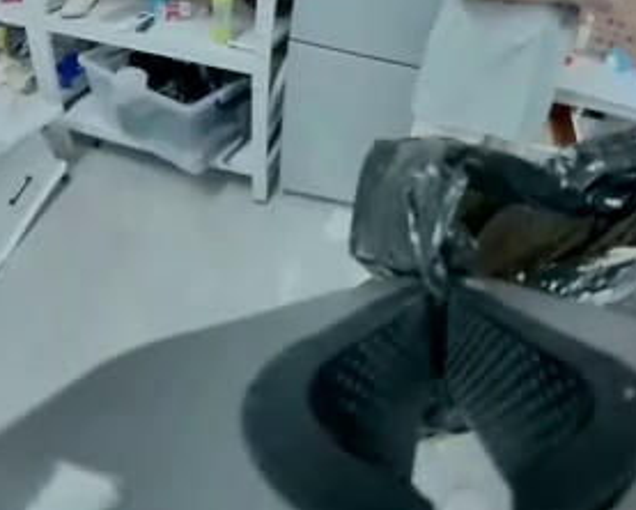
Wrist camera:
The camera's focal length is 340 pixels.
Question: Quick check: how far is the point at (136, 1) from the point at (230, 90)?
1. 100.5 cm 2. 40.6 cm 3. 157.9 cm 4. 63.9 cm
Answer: 4

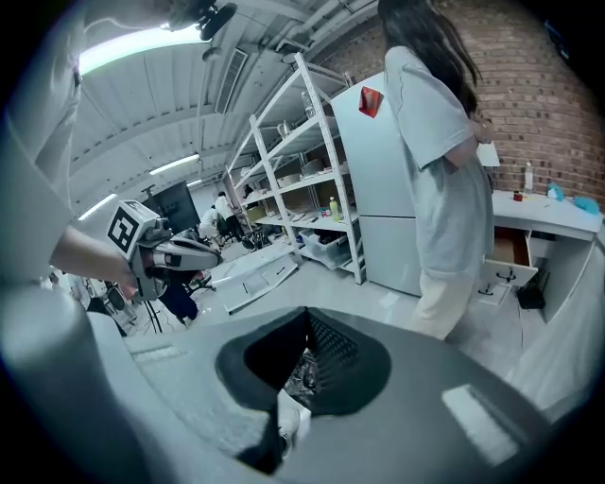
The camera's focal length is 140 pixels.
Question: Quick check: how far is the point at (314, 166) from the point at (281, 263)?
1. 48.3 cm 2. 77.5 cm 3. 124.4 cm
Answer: 3

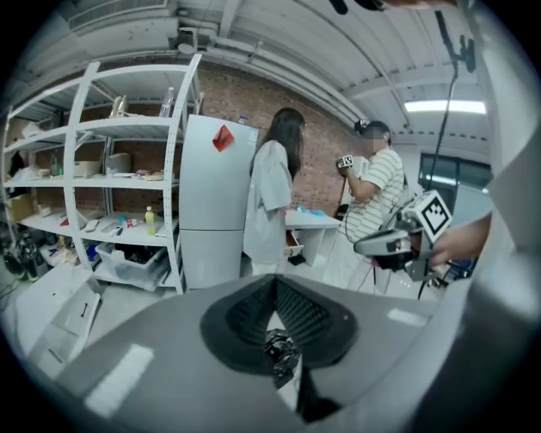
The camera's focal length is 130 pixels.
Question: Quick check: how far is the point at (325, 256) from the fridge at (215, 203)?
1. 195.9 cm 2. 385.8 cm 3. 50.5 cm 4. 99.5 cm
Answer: 1

